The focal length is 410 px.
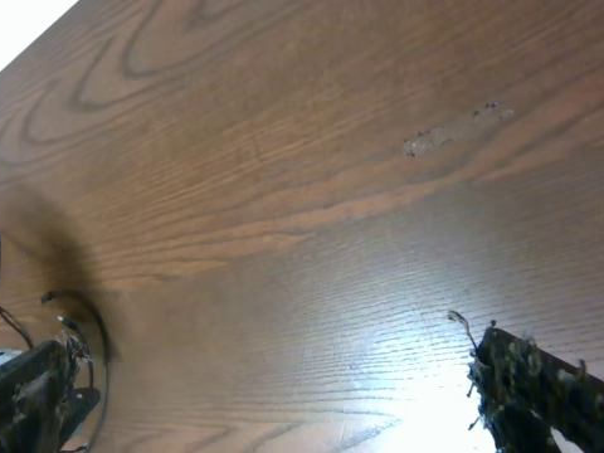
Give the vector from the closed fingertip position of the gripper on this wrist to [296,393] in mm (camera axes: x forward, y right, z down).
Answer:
(322, 4, 135)

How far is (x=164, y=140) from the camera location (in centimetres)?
43.3

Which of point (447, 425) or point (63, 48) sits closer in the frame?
point (447, 425)

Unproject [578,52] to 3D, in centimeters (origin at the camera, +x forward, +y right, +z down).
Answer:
(29.8, 18.7, -11.9)

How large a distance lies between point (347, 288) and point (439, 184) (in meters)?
0.12

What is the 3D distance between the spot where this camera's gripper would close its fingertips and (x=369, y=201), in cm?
28.2

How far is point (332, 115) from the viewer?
36.4 cm

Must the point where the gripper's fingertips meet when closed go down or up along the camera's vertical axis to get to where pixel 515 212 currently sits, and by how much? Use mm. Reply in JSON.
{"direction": "up", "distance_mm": 45}

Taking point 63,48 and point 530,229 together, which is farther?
point 63,48

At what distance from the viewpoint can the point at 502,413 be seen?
9.0 cm

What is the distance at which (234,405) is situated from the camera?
17.61 inches

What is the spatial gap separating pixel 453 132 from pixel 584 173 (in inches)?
3.57

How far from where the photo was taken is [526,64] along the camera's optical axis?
12.16 inches

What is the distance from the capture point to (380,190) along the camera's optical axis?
14.09 inches

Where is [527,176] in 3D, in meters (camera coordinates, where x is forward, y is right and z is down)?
(0.318, 0.165, -0.037)

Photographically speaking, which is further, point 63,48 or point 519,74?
point 63,48

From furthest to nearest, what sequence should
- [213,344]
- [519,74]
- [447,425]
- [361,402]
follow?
1. [213,344]
2. [361,402]
3. [447,425]
4. [519,74]

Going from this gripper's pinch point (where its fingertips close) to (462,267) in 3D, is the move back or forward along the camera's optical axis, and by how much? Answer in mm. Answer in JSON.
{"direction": "forward", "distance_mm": 249}

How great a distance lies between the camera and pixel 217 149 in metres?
0.41

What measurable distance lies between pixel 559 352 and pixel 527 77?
0.21 metres

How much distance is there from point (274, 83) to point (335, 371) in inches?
10.98

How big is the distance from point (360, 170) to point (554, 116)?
0.467 ft

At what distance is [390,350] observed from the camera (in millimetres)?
374

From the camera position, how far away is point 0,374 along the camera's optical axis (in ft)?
0.23

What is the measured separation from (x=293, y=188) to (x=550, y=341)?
238 mm

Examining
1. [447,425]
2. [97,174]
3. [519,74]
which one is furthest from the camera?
[97,174]

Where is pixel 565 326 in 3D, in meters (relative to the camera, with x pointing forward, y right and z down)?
(0.324, 0.194, 0.074)
